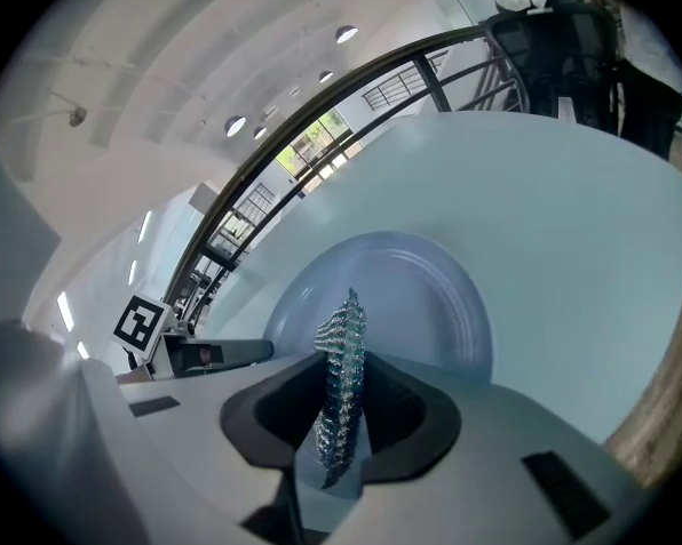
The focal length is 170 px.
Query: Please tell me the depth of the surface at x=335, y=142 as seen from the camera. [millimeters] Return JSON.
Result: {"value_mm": 5708}
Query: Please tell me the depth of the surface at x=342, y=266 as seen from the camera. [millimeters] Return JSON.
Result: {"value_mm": 216}
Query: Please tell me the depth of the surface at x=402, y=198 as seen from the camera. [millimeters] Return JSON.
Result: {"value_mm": 269}
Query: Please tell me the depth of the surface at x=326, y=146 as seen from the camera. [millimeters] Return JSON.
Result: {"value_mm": 5738}
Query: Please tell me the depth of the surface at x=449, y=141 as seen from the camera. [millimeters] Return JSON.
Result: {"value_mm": 271}
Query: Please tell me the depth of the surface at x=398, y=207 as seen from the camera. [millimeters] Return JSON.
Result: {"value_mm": 263}
